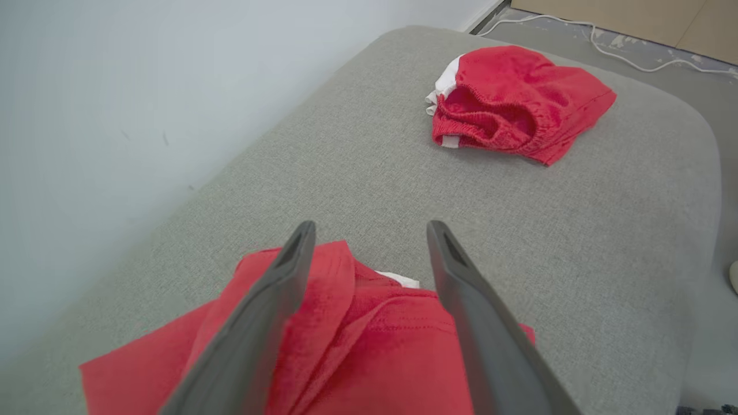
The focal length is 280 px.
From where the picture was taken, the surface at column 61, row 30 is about 27cm away.
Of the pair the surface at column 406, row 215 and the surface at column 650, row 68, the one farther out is the surface at column 650, row 68.
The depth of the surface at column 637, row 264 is 23cm.
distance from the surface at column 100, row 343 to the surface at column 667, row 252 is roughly 50cm
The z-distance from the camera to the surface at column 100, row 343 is 23cm.
